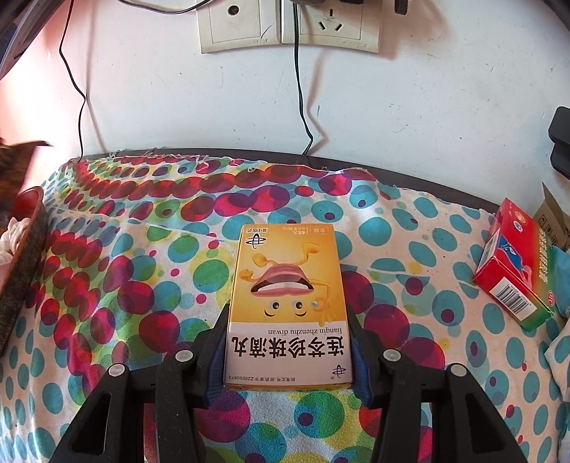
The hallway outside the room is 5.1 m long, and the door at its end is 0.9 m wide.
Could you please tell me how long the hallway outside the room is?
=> The hallway outside the room is 5.1 m long.
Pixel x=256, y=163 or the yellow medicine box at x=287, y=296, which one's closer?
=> The yellow medicine box at x=287, y=296
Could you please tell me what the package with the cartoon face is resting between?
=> The package with the cartoon face is between the two dark gripper fingers.
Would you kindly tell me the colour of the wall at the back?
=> White
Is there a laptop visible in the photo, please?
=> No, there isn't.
